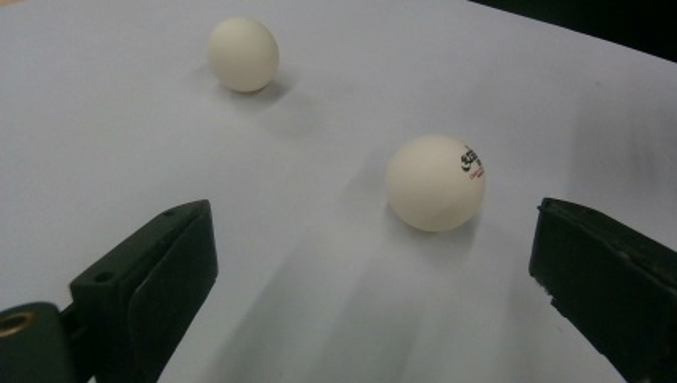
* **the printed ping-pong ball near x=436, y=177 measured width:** 3.6 centimeters
